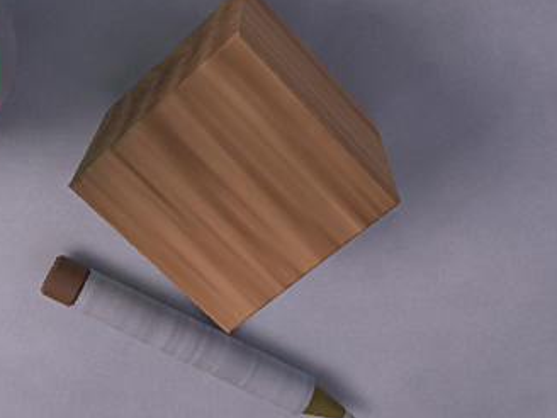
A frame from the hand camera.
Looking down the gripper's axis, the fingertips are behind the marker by 9.9 centimetres.
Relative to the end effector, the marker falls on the left.
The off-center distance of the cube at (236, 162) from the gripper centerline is 0.8 centimetres left.
